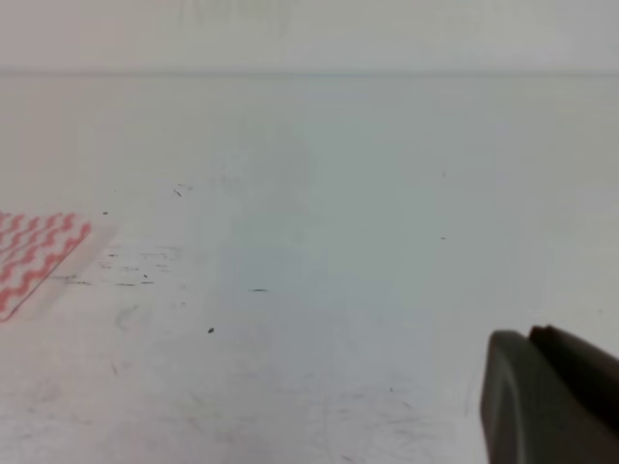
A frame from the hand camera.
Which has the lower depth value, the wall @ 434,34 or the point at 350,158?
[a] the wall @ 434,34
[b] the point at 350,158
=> b
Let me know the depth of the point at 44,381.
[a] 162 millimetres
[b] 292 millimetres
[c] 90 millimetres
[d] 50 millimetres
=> b
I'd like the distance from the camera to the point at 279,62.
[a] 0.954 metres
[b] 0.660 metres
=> b
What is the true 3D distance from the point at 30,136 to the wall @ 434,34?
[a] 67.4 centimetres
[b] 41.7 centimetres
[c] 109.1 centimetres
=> b
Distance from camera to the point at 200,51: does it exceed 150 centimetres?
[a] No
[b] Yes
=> a
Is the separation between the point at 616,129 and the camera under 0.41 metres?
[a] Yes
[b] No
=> b
